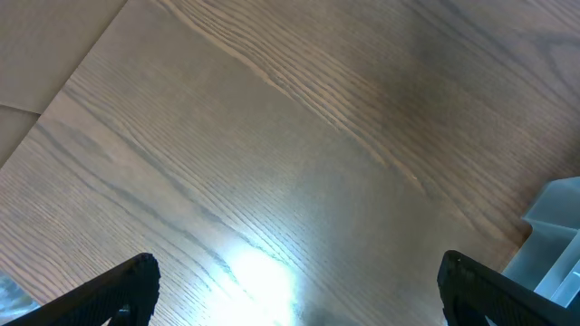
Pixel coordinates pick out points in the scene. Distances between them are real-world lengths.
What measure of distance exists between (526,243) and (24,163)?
2.300 ft

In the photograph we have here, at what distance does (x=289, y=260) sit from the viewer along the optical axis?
389 mm

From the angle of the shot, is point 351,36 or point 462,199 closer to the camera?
point 462,199

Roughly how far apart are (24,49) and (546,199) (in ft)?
2.265

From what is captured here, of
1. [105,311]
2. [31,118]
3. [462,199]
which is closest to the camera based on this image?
[105,311]

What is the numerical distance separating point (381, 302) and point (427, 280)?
2.52 inches

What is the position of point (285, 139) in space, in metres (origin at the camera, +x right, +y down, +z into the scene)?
(-0.010, -0.033, 0.403)

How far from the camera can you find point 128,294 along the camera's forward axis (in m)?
0.082

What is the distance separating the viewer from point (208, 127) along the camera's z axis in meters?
0.413

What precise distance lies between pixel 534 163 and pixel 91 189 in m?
0.603

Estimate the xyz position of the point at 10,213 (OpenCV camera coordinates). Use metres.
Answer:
(-0.415, 0.073, 0.429)

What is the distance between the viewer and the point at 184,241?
1.323 feet

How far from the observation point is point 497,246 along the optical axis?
369 mm

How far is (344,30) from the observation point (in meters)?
0.408

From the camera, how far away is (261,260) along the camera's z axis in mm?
392

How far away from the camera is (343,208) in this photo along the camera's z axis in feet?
1.275
